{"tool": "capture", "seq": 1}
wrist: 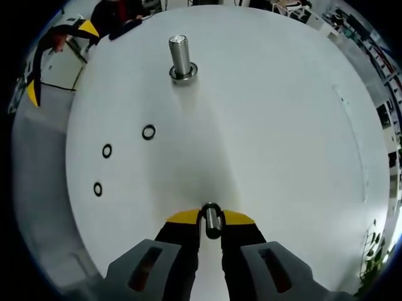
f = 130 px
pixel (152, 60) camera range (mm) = 169
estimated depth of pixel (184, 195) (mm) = 130
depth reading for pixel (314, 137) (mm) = 143
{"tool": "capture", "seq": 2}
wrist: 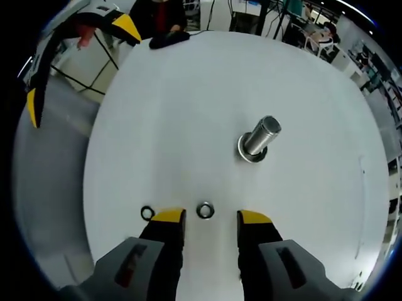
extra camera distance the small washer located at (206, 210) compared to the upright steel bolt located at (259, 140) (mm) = 26
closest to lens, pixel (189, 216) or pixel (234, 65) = pixel (189, 216)
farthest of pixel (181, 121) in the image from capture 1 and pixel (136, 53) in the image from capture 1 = pixel (136, 53) in the image from capture 1
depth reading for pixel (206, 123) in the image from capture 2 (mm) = 166
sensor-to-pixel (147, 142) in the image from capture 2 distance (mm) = 157
